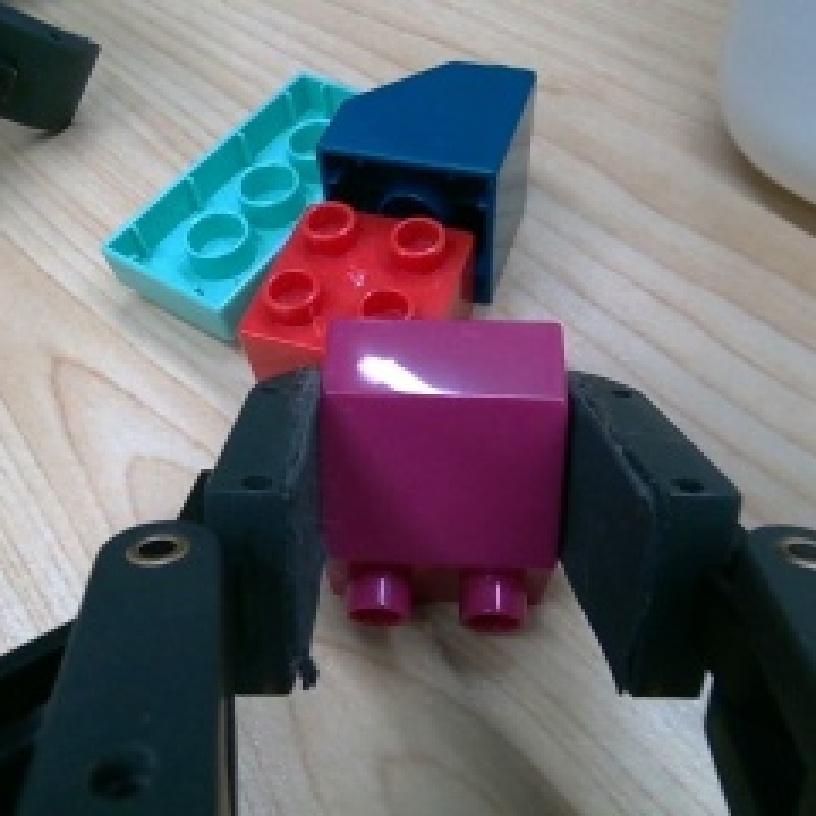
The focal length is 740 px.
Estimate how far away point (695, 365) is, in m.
0.131
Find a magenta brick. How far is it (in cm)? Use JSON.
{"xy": [443, 447], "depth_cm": 8.6}
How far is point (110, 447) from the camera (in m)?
0.133
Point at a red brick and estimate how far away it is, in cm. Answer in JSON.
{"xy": [351, 283], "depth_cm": 12.2}
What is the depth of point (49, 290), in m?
0.157
